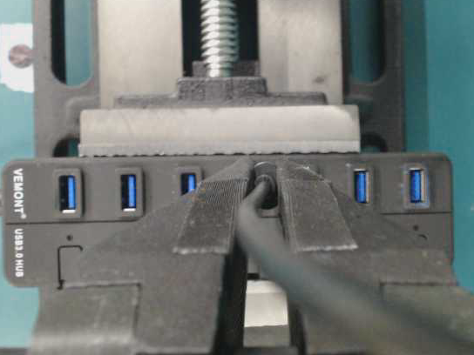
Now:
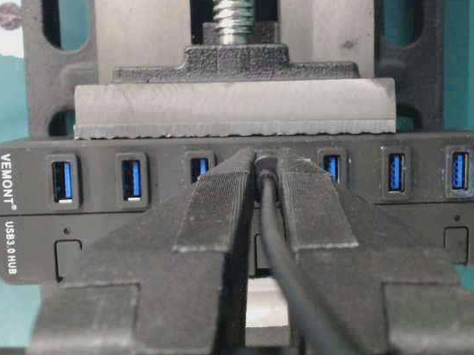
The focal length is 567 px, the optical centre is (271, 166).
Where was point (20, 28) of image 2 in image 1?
[31, 66]
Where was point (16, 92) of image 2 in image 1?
[24, 123]
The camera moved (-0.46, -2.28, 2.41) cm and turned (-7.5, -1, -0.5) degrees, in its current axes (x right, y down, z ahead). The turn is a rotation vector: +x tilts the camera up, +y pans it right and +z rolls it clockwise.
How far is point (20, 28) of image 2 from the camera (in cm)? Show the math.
Same point in image 1: (31, 66)
Lens distortion: small
Corrected for the turn = (31, 66) rotated by (7.5, 1, 0.5) degrees = (36, -14)
Disparity in y = -14 - 28 = -42 px
Pixels from centre = -14 - 166 = -180 px
Depth = (focal length × move down - pixels from centre × move ahead) / disparity = (567 × (-2.28) - (-180) × 2.41) / (-42) = (-1292.76 - (-433.8)) / (-42) = -858.96 / (-42) = 20.5 cm
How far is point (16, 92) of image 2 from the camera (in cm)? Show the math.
Same point in image 1: (24, 123)
Lens distortion: small
Corrected for the turn = (24, 123) rotated by (7.5, 1, 0.5) degrees = (32, 46)
Disparity in y = 46 - 92 = -46 px
Pixels from centre = 46 - 166 = -120 px
Depth = (focal length × move down - pixels from centre × move ahead) / disparity = (567 × (-2.28) - (-120) × 2.41) / (-46) = (-1292.76 - (-289.2)) / (-46) = -1003.56 / (-46) = 21.8 cm
